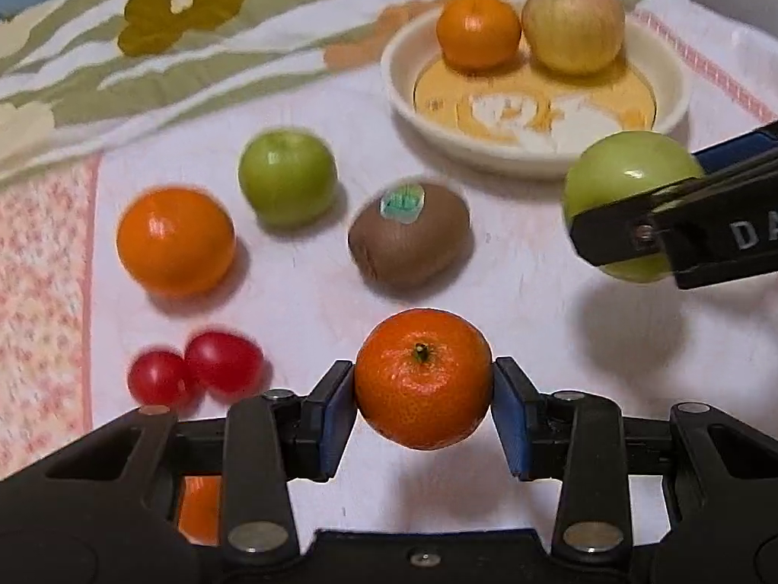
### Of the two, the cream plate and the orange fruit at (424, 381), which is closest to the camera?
The nearer one is the orange fruit.

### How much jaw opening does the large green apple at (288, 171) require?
5.0cm or so.

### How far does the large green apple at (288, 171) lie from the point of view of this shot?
Roughly 28.0cm.

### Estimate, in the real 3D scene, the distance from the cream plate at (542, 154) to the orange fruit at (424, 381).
~17.8cm

